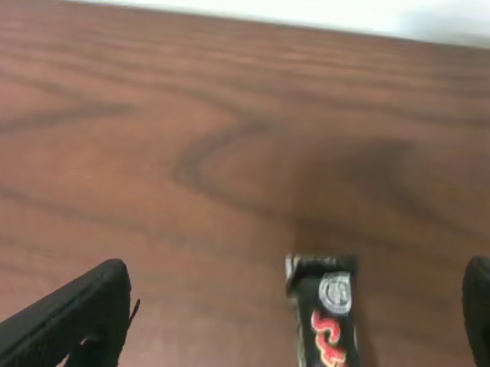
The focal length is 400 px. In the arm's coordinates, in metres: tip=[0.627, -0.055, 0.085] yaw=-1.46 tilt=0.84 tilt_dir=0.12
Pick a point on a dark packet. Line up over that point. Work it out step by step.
Dark packet: at (321, 275)
Spot straight below the gripper: (292, 301)
Gap right in the picture ≈ 0.011 m
Gap up in the picture ≈ 0.011 m
Picture right, in the arm's axes = (cos(yaw), sin(yaw)) = (cos(-1.46), sin(-1.46)) = (0.111, -0.994)
Picture up, in the arm's axes = (-sin(yaw), cos(yaw)) = (0.994, 0.111)
Move = gap right × picture right + gap up × picture up = 0.011 × (0.111, -0.994) + 0.011 × (0.994, 0.111) = (0.012, -0.010) m
Target = tip + move = (0.627, -0.055) + (0.012, -0.010) = (0.639, -0.065) m
Length of the move = √(0.012² + (-0.010)²) = 0.016 m
Already lined up (within 0.02 m)? 0.016 < 0.02, so yes
